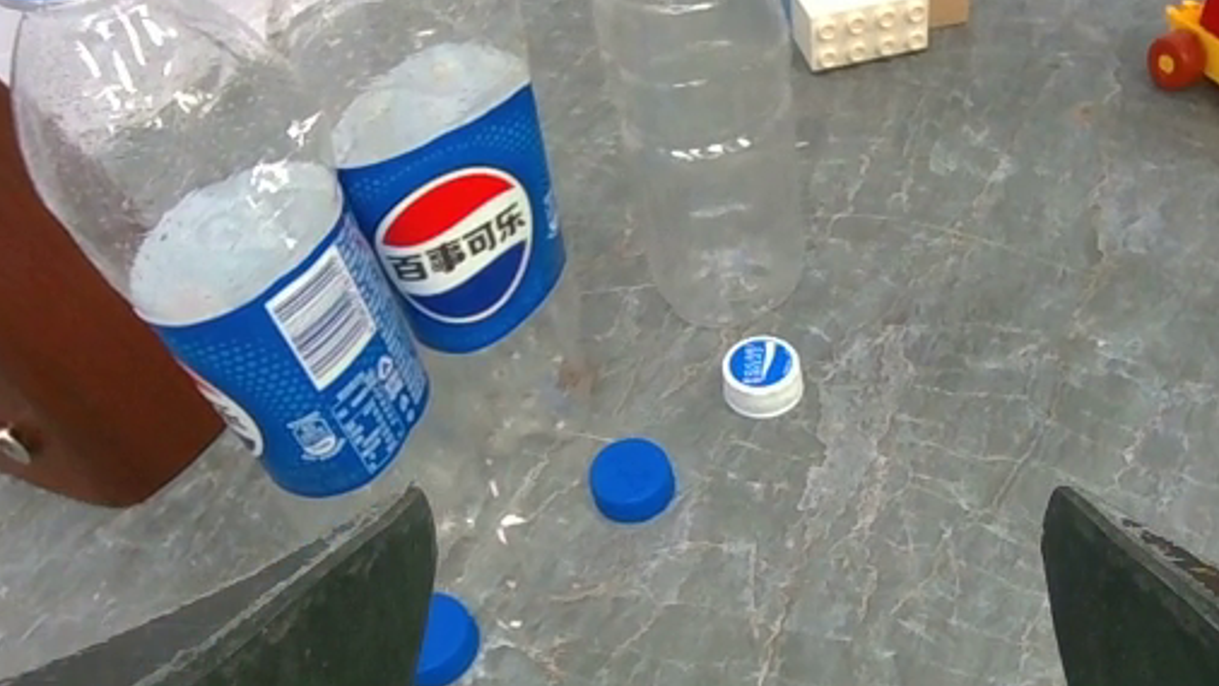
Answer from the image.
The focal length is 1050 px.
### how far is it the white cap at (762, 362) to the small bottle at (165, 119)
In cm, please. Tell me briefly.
roughly 22.1 cm

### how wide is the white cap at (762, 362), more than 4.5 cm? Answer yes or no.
No

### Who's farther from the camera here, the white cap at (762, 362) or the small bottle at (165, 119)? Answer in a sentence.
The more distant is the white cap.

